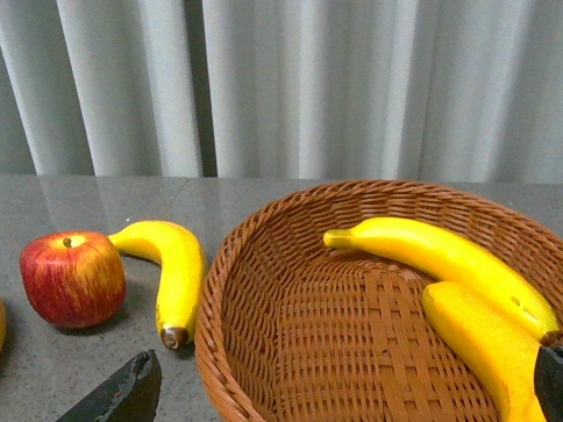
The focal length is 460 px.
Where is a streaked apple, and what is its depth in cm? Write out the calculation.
Position in the image: (71, 269)
Endpoints: (64, 232), (83, 327)
Apparent size = √((83 − 64)² + (327 − 232)²) = 97 px
Real size ≈ 7.2 cm
Distance = focal length × real size / apparent size = 460 × 7.2 / 97 = 34.1 cm
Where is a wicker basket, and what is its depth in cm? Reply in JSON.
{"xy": [327, 373], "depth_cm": 29.9}
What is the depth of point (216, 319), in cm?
26.3
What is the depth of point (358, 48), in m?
0.596
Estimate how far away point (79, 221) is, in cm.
52.0
